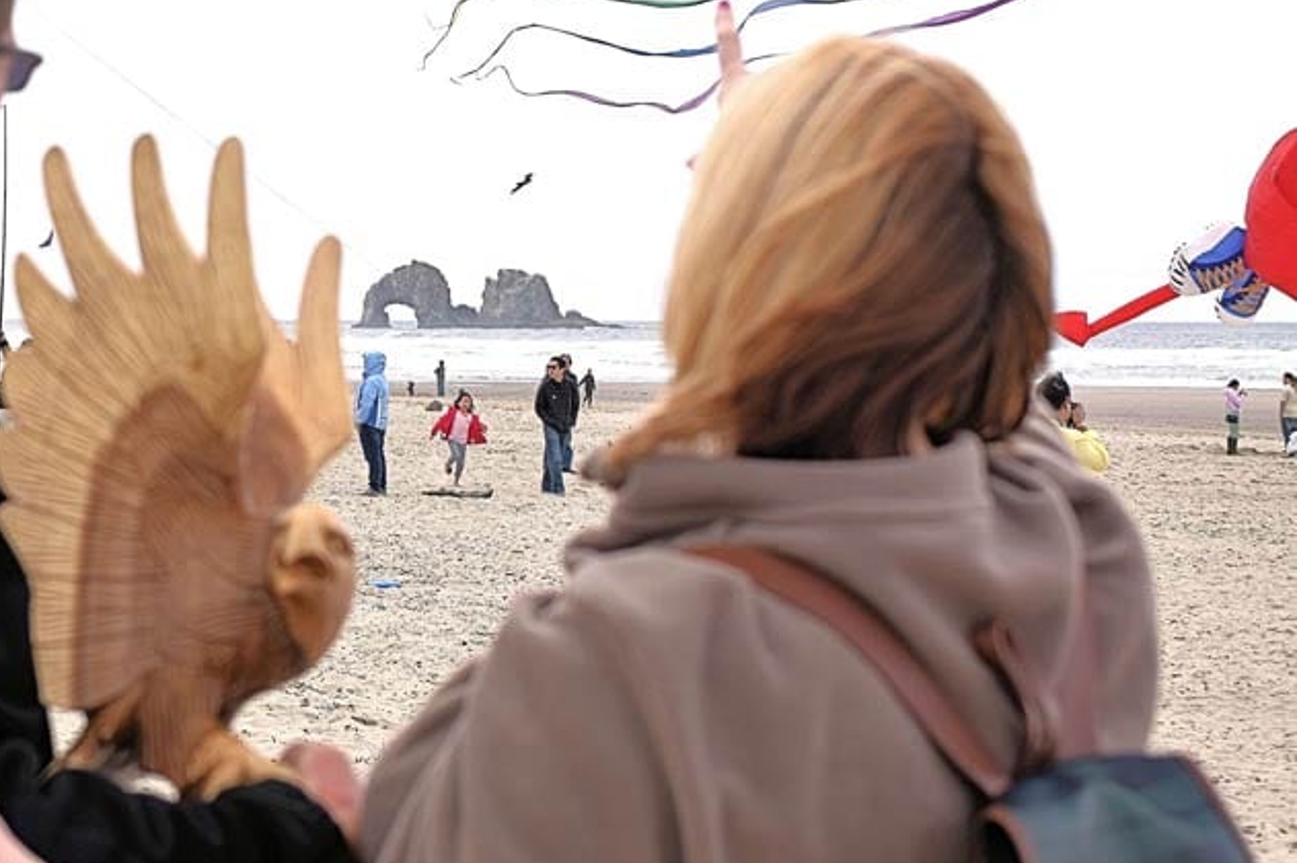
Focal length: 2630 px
the carved wooden eagle sculpture @ column 171, row 483 length estimate: 1.5ft
the carved wooden eagle sculpture @ column 171, row 483 width (real): 0.7ft
depth to the carved wooden eagle sculpture @ column 171, row 483: 6.0ft
camera range to the backpack strap @ column 876, row 654: 5.8ft
